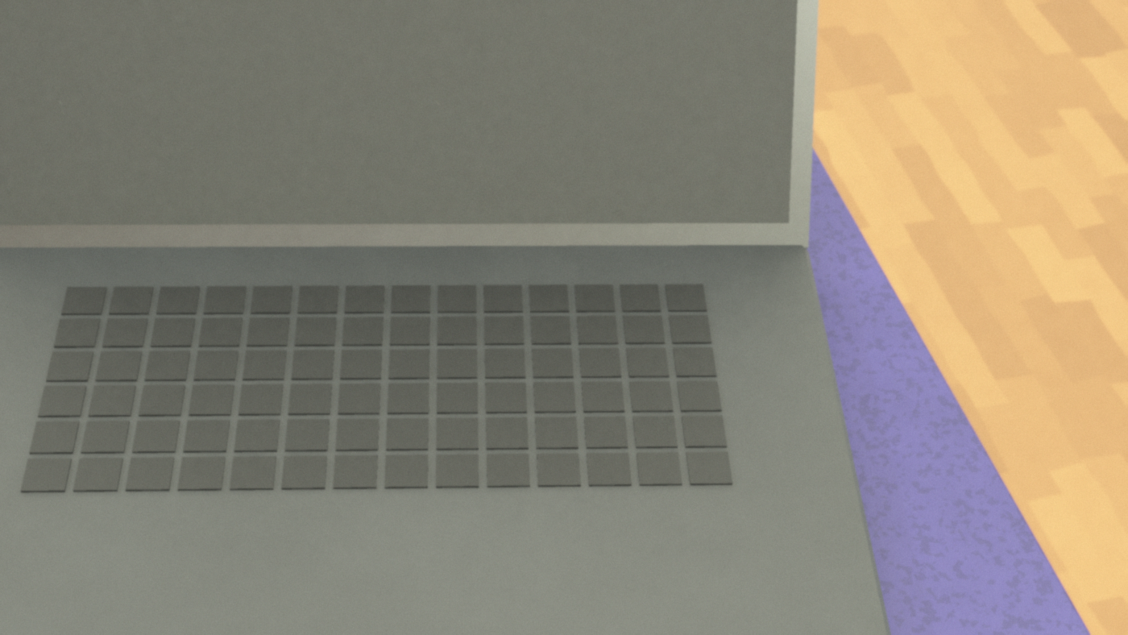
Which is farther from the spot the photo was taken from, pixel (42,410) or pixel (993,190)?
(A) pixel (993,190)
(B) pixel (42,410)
(A)

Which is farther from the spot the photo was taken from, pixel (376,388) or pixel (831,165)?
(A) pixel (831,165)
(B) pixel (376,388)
(A)

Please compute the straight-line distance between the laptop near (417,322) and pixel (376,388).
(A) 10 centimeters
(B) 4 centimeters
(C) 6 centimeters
(B)

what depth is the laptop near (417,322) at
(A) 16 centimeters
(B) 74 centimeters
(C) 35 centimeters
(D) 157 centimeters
(B)

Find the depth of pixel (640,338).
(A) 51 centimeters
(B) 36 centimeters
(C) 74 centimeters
(C)

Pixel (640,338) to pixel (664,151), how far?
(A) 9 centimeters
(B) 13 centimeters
(A)

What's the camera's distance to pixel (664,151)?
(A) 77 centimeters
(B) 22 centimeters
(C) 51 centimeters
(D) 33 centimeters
(A)

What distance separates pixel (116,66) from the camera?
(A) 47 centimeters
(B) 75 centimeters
(B)

